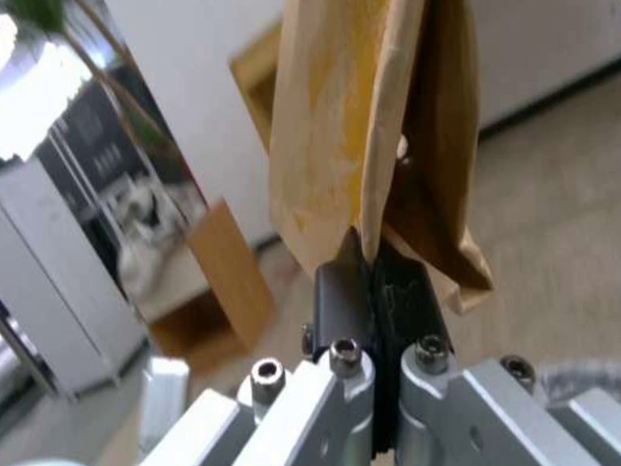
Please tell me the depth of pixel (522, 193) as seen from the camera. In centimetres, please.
137
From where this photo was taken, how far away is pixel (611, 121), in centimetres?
136
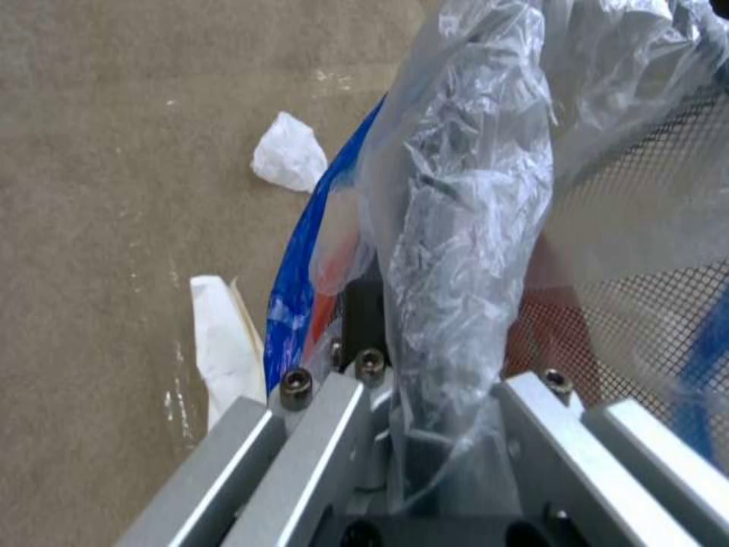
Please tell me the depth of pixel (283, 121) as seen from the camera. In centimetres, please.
51
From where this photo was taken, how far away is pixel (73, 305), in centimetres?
38
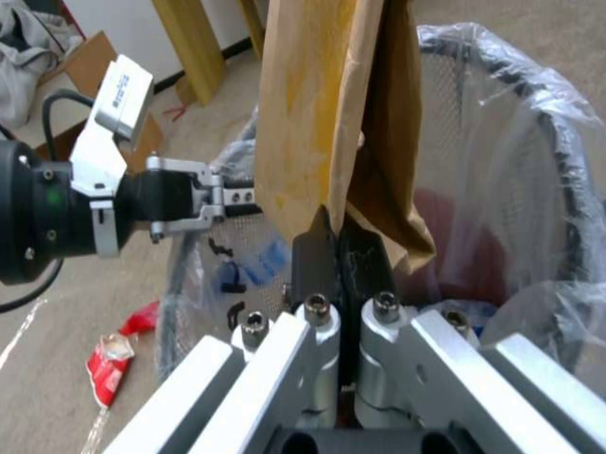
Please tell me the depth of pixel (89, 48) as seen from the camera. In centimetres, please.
138
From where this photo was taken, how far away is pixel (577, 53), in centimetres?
84
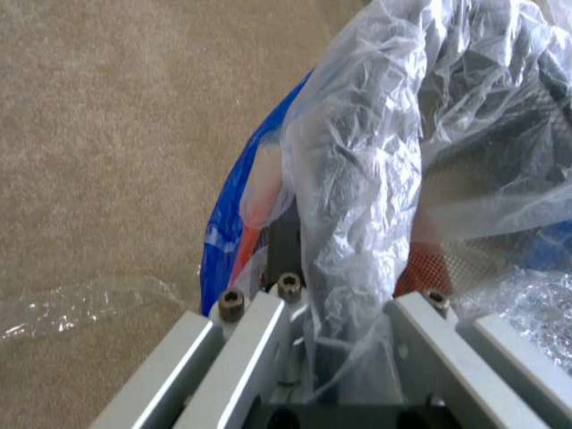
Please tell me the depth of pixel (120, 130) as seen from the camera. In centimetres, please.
49
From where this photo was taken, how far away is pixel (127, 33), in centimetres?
55
